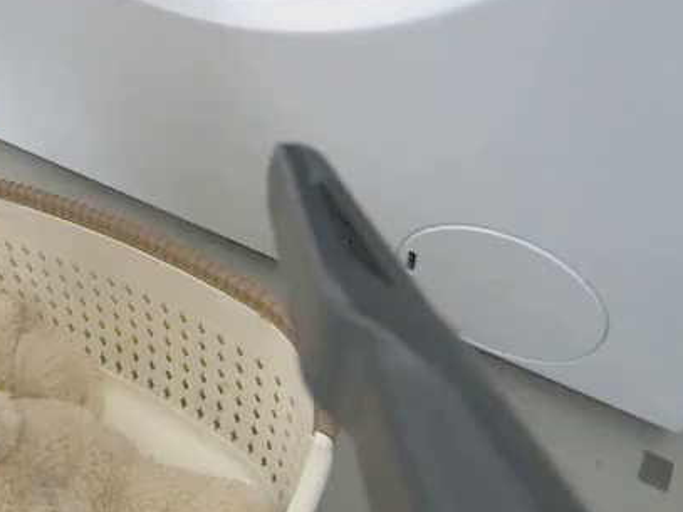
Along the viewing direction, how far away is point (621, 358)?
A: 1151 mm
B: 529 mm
B: 529 mm

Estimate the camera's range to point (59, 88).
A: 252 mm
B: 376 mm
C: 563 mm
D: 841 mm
C: 563 mm

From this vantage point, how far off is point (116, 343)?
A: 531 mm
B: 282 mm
A: 531 mm

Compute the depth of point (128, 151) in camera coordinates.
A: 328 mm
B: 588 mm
B: 588 mm

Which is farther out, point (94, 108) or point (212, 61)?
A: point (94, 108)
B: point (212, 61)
A: point (94, 108)

